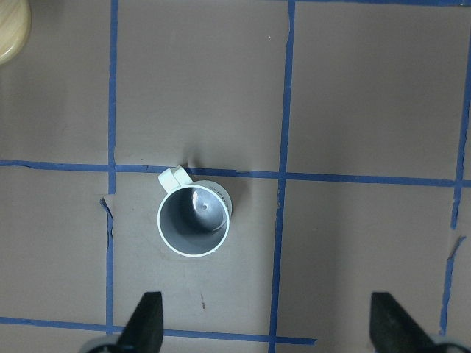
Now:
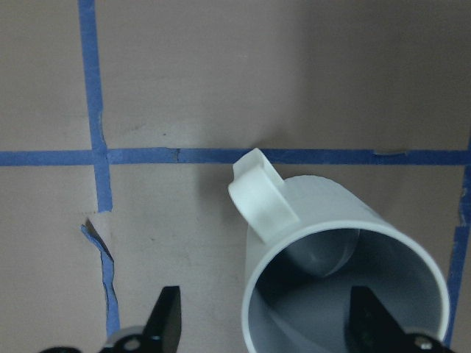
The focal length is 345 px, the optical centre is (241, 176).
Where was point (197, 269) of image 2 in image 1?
[153, 225]
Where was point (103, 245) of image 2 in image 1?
[109, 210]
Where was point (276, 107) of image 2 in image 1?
[192, 148]
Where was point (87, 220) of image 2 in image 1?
[103, 198]
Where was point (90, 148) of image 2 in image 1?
[107, 163]
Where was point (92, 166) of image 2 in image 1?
[107, 172]
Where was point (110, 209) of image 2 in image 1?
[114, 193]
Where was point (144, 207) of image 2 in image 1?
[130, 192]
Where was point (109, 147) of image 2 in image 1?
[116, 163]
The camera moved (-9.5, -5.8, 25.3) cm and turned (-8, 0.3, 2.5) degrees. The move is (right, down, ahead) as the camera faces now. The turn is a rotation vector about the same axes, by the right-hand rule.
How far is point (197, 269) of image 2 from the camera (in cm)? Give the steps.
In image 1: (153, 225)
Lens distortion: small
With the camera's turn undone = (153, 225) rotated by (8, -0.3, -2.5) degrees = (153, 180)
Shift in y = 180 - 269 = -89 px
Pixels from centre = 180 - 176 = 4 px
Depth = (focal length * move down - pixels from centre * move ahead) / shift = (345 * (-5.8) - 4 * 25.3) / (-89) = (-2001 - 101.2) / (-89) = -2102.2 / (-89) = 23.6 cm
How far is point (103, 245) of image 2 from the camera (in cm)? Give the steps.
In image 1: (109, 210)
Lens distortion: small
With the camera's turn undone = (109, 210) rotated by (8, -0.3, -2.5) degrees = (108, 167)
Shift in y = 167 - 245 = -78 px
Pixels from centre = 167 - 176 = -9 px
Depth = (focal length * move down - pixels from centre * move ahead) / shift = (345 * (-5.8) - (-9) * 25.3) / (-78) = (-2001 - (-227.7)) / (-78) = -1773.3 / (-78) = 22.7 cm
